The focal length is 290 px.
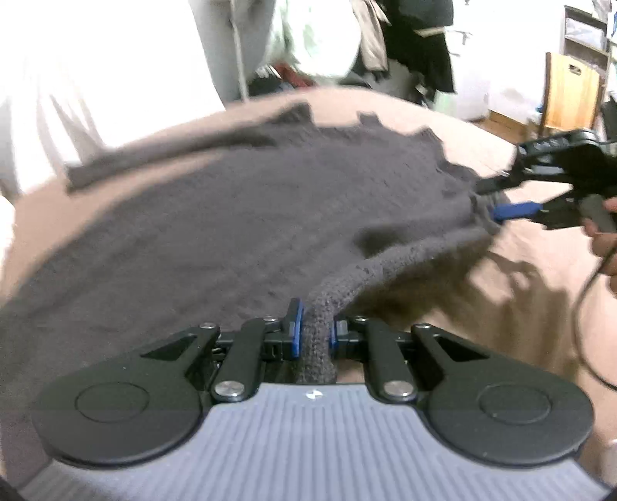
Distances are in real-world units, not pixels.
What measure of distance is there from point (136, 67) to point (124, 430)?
3.091 ft

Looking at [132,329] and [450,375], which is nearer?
[450,375]

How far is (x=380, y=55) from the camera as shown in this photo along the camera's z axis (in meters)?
1.32

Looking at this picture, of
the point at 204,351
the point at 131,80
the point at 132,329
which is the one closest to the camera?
the point at 204,351

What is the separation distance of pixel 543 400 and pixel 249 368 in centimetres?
8.0

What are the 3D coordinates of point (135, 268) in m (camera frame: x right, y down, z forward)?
(-0.202, 0.019, 0.277)

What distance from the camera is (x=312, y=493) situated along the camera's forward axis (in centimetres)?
3.7

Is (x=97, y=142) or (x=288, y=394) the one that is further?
(x=97, y=142)

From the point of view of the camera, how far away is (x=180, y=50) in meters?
0.65

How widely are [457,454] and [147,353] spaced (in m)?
0.09

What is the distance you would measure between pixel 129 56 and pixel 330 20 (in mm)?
1009

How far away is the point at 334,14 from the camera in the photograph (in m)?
1.09

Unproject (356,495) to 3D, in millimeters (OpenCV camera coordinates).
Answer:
(7, 42, 36)

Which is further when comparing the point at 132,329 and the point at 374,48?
the point at 374,48

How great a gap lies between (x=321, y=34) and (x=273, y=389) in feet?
5.04

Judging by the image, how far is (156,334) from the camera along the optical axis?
0.719 ft

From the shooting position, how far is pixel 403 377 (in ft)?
0.23

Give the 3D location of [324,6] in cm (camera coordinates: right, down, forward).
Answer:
(4.5, -122.7, 105.6)

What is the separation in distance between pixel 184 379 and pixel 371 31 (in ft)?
5.73

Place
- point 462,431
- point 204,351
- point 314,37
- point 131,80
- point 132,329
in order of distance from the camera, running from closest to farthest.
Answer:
1. point 462,431
2. point 204,351
3. point 132,329
4. point 131,80
5. point 314,37

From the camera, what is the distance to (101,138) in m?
0.62

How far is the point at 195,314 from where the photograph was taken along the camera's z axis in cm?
23.8

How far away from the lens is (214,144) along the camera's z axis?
1.677 ft
